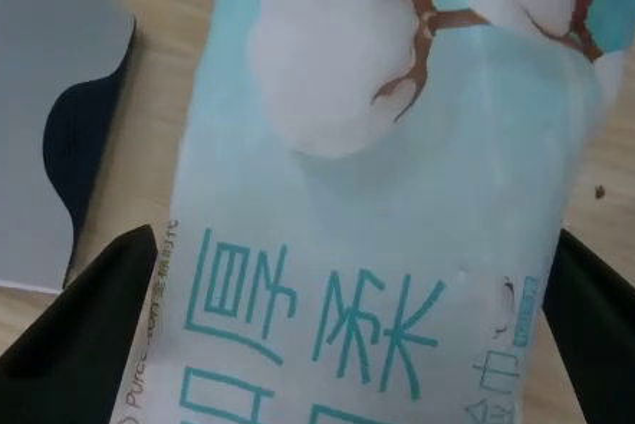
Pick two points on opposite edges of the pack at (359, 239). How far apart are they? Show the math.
Actual span ≈ 8.5 cm
Endpoints: (172, 193), (544, 286)
Apparent span = sqrt((544 - 172)^2 + (286 - 193)^2) = 383 px
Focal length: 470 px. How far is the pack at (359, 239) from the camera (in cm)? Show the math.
Depth = focal length * actual span / apparent span = 470 * 8.5 / 383 = 10.4 cm
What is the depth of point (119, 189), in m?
0.189
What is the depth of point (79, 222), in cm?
18.4
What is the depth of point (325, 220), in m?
0.102
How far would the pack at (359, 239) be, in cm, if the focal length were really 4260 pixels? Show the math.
Depth = focal length * actual span / apparent span = 4260 * 8.5 / 383 = 94.5 cm
